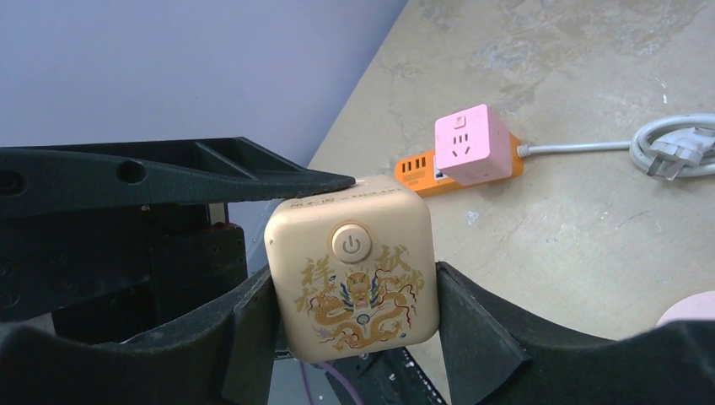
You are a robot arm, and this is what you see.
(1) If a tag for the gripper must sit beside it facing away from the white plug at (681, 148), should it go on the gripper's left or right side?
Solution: left
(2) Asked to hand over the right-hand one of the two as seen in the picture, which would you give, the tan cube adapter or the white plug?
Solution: the white plug
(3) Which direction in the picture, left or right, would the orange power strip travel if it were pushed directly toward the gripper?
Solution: left
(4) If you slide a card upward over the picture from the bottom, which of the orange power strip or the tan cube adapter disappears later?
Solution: the orange power strip
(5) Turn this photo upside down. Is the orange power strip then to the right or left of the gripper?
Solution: left
